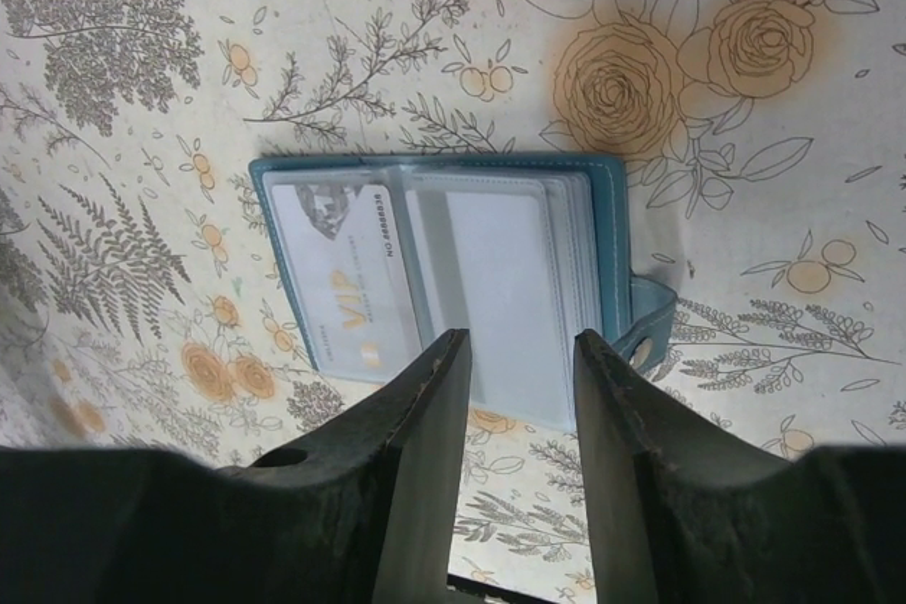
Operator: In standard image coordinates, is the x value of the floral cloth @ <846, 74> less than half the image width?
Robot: no
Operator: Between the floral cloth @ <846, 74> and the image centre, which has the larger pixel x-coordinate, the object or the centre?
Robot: the object
